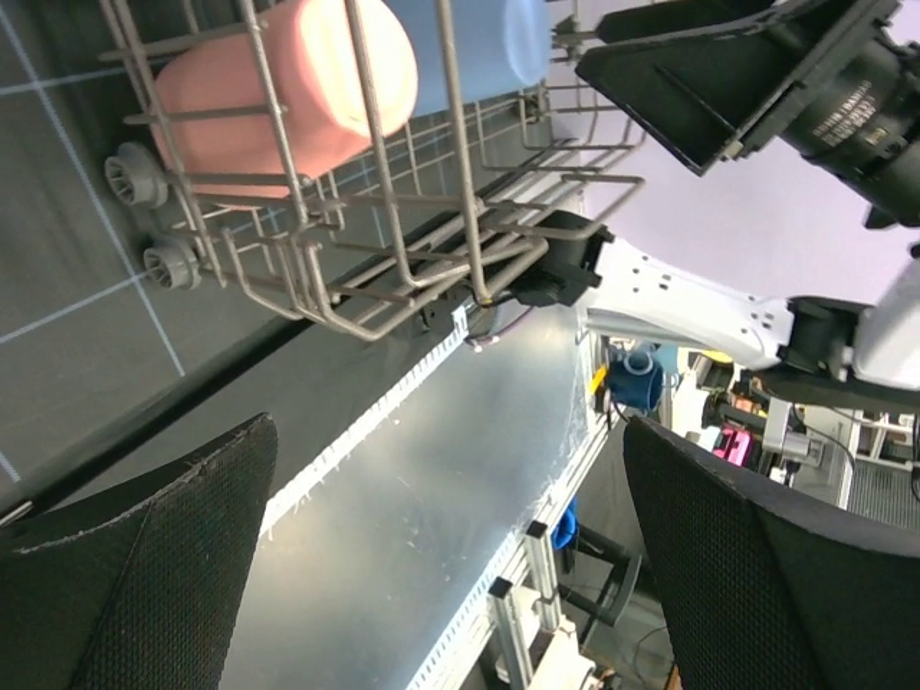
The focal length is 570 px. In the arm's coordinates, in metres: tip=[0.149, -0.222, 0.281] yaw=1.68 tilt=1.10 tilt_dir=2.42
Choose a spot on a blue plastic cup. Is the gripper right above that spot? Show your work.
Blue plastic cup: pixel (503, 36)
Spot straight below the gripper: (35, 315)
Gap right in the picture: about 0.198 m
Gap up in the picture: about 0.154 m
Picture right, in the arm's axes = (cos(yaw), sin(yaw)) = (cos(1.68), sin(1.68)) = (-0.109, 0.994)
Picture up, in the arm's axes = (-sin(yaw), cos(yaw)) = (-0.994, -0.109)
Move = gap right * picture right + gap up * picture up = 0.198 * (-0.109, 0.994) + 0.154 * (-0.994, -0.109) = (-0.175, 0.180) m
Goal = tip + move = (0.149, -0.222) + (-0.175, 0.180) = (-0.026, -0.042) m
Length of the move = sqrt((-0.175)^2 + 0.180^2) = 0.251 m
Lined up (within 0.02 m)? 0.251 >= 0.02, so no
